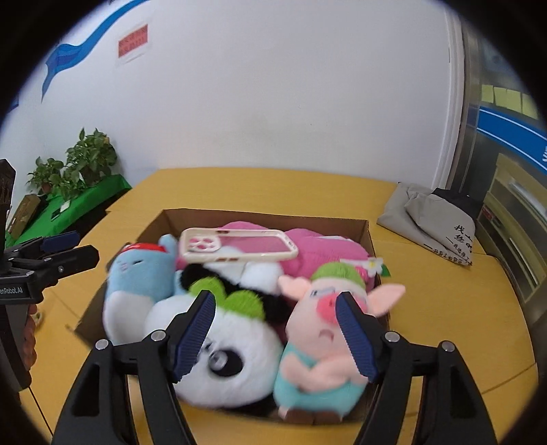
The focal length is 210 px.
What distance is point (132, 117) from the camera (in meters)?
0.779

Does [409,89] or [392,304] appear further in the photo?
[409,89]

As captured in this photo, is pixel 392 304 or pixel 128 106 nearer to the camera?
pixel 392 304

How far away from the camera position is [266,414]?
201 millimetres

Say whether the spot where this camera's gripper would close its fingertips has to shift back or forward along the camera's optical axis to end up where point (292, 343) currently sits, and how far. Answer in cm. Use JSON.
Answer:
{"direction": "forward", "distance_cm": 6.5}

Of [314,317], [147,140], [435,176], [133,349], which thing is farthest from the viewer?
[147,140]

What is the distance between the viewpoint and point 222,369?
0.170 meters

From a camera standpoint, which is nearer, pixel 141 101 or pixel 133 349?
pixel 133 349

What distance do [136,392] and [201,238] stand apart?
0.276 metres

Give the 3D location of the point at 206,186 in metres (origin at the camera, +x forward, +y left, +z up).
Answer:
(0.735, 0.250, 0.185)

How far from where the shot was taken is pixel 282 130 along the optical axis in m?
0.745

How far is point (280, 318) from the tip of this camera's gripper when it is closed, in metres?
0.125

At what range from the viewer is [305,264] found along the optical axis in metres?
0.279

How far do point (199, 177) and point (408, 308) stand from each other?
0.832 meters

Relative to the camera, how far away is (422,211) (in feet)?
1.592

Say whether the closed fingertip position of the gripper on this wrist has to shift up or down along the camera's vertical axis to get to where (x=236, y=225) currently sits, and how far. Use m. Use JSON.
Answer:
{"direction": "up", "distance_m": 0.055}

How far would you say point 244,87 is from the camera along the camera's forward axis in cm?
65.4

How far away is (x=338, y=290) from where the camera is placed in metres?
0.196

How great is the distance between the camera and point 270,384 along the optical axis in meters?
0.185

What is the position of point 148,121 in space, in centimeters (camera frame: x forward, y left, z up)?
(78.6, 61.9, 56.9)

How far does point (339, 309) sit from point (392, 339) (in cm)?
4.2

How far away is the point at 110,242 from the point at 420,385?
806 mm

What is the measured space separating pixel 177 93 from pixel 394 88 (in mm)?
880

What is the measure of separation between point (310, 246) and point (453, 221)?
0.502m

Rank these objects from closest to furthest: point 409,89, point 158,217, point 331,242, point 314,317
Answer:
point 314,317, point 331,242, point 158,217, point 409,89

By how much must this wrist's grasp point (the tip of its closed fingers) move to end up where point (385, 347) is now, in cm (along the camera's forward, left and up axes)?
(-6.3, -4.3, -0.7)

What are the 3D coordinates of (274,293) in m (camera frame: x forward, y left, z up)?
(0.239, 0.000, -0.066)
